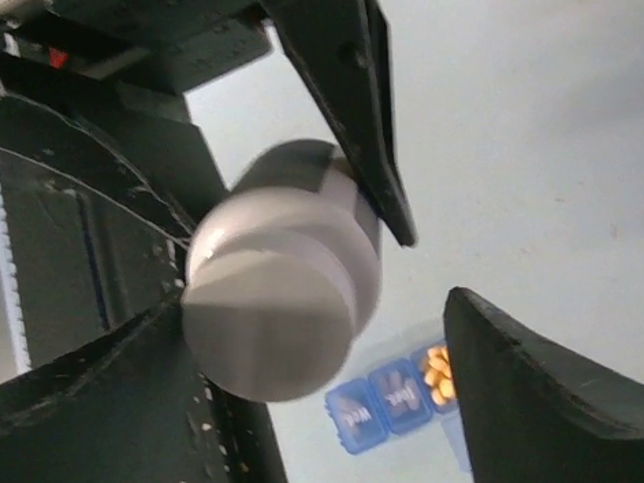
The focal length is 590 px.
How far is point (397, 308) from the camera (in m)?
0.38
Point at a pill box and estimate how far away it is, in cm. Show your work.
Pixel: (352, 402)
Endpoints: (343, 383), (371, 448)
Span in pixels = √((371 − 343)² + (448 − 383)²) = 71 px
Physical span ≈ 4.0 cm
Distance = focal length × physical span ÷ span in pixels = 590 × 4.0 ÷ 71 = 33.2 cm
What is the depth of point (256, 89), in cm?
42.5
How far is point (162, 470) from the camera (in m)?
0.12
